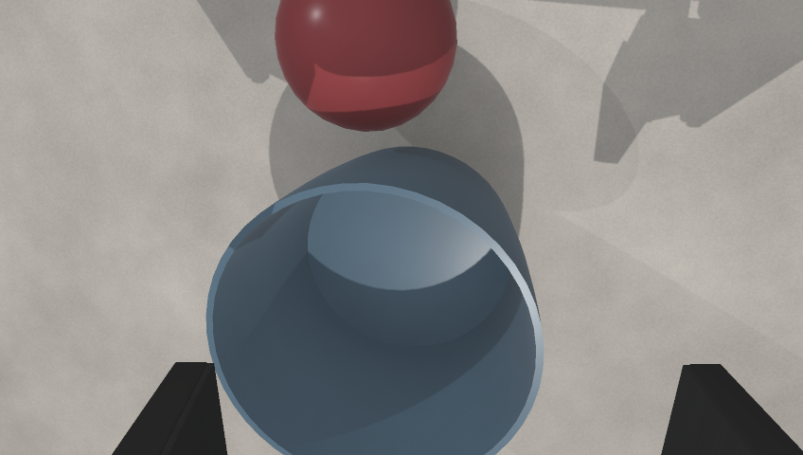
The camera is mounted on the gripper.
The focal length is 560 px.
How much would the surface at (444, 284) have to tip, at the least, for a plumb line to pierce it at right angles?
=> 0°
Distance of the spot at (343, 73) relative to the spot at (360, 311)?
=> 10.3 cm
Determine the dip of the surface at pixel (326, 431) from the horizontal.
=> 88°
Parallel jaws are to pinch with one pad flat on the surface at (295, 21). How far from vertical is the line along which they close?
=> 36°
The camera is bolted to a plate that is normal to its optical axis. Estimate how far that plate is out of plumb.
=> 69°
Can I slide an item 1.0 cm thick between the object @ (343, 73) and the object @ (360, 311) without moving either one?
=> no
